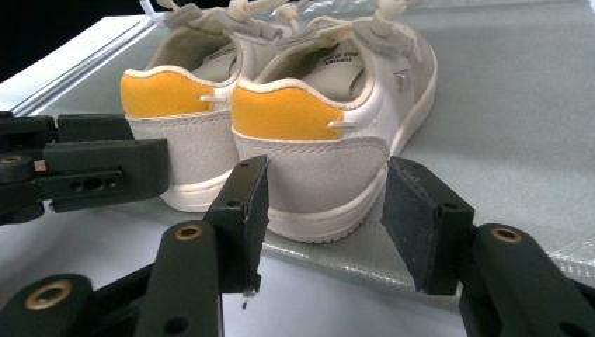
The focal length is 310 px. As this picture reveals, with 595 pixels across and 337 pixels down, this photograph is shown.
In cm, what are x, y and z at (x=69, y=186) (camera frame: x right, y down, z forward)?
(-8.1, 0.6, 10.8)

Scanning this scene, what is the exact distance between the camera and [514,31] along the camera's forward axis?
0.21 meters

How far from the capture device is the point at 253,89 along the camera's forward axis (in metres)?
0.10

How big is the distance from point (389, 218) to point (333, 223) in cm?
3.3

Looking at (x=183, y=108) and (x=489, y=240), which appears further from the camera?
(x=183, y=108)

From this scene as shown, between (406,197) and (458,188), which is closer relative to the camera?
(406,197)

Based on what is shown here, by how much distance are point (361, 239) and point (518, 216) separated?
0.06 m

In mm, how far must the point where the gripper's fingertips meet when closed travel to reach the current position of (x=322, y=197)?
6

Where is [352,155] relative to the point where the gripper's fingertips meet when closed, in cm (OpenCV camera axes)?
(1.1, -1.1, -0.3)

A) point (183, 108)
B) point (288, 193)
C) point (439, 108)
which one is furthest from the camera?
point (439, 108)

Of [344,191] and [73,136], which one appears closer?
[344,191]

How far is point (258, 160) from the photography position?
0.294 ft

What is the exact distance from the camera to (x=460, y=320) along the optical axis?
10.5 centimetres

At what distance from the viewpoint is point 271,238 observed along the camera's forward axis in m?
0.14

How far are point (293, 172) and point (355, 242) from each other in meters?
0.05

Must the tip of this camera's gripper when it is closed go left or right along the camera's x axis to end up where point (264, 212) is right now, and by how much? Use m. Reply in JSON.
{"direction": "left", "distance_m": 0.018}

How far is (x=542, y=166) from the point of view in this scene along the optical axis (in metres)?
0.14

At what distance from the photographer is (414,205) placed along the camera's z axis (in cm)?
7.9

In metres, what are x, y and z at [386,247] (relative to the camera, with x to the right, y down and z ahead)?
(0.037, 0.033, 0.125)

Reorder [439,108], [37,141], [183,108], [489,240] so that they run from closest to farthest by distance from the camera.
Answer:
[489,240] → [183,108] → [37,141] → [439,108]

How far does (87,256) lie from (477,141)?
0.21m

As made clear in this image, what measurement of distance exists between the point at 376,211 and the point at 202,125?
0.08m

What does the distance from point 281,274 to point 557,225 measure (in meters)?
0.11

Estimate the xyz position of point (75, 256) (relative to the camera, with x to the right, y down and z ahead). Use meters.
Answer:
(-0.118, 0.047, 0.160)

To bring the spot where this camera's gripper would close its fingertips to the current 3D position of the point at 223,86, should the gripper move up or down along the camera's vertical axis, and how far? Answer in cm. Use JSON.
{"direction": "up", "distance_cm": 4.0}

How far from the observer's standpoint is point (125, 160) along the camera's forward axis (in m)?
0.12

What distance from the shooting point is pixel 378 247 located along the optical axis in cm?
12.5
